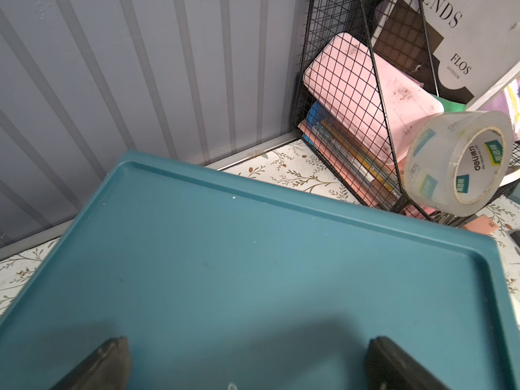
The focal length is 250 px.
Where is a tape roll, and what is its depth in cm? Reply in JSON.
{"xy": [462, 146], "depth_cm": 25.6}
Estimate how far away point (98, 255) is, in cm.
12.1
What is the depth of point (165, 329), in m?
0.103
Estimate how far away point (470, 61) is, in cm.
28.3
